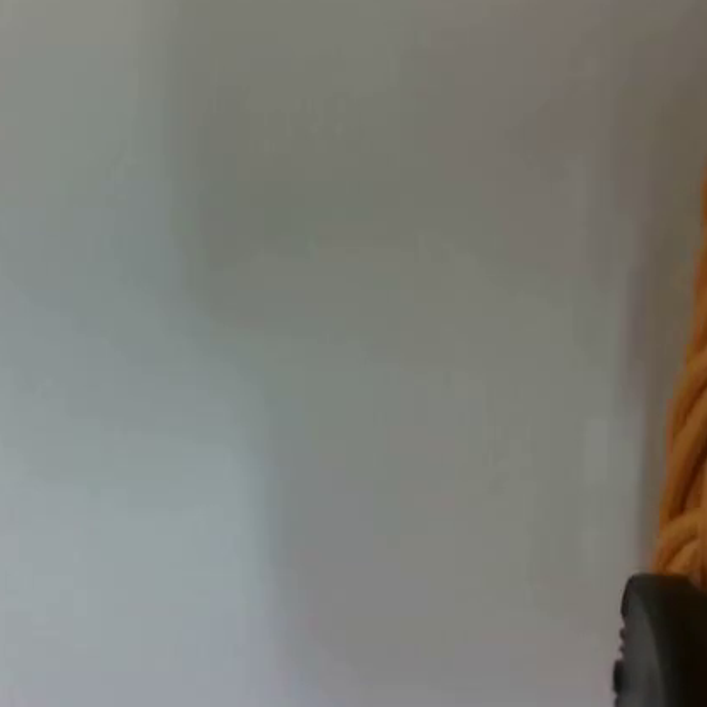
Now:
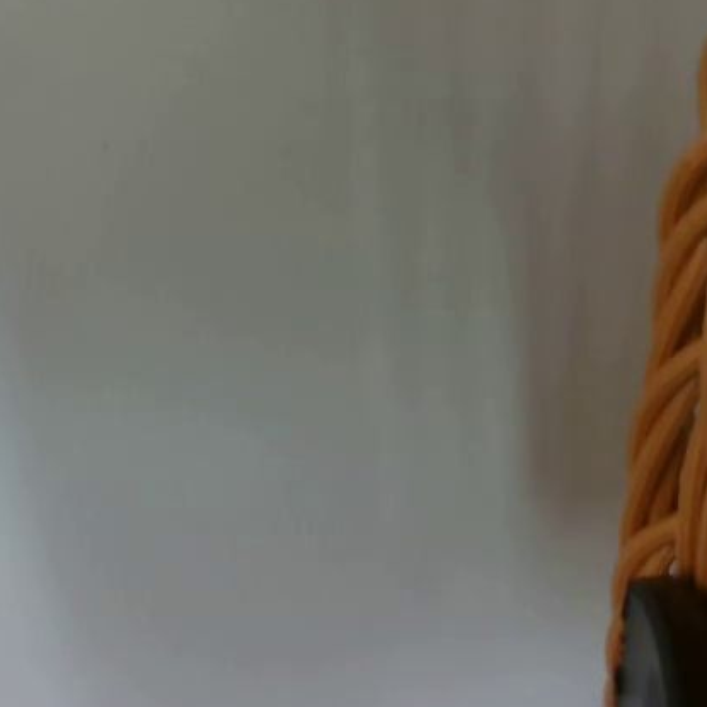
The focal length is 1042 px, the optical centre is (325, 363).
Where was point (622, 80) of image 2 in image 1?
[635, 38]
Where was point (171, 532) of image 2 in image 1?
[46, 545]
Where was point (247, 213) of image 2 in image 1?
[110, 206]
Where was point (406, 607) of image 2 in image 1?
[343, 633]
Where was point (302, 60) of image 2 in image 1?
[168, 21]
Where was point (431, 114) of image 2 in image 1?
[354, 86]
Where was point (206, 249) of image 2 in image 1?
[60, 246]
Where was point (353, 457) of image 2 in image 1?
[267, 477]
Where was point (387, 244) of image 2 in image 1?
[299, 242]
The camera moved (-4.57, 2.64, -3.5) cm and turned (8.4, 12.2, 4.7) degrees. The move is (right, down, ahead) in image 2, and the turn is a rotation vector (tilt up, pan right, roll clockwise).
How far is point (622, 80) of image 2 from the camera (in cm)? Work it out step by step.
Match in image 1: (635, 38)
Lens distortion: small
Corrected for the turn = (635, 38) rotated by (-8.4, -12.2, -4.7) degrees = (379, 195)
Disparity in x = 379 − 622 = -243 px
Pixels from centre = 379 − 325 = 54 px
Depth = (focal length × move right − pixels from centre × move ahead) ÷ disparity = (1042 × (-4.57) − 54 × (-3.5)) ÷ (-243) = (-4761.94 − (-189)) ÷ (-243) = -4572.94 ÷ (-243) = 18.8 cm
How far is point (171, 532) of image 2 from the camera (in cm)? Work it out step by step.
Match in image 1: (46, 545)
Lens distortion: small
Corrected for the turn = (46, 545) rotated by (-8.4, -12.2, -4.7) degrees = (-203, 767)
Disparity in x = -203 − 171 = -374 px
Pixels from centre = -203 − 325 = -528 px
Depth = (focal length × move right − pixels from centre × move ahead) ÷ disparity = (1042 × (-4.57) − (-528) × (-3.5)) ÷ (-374) = (-4761.94 − 1848) ÷ (-374) = -6609.94 ÷ (-374) = 17.7 cm
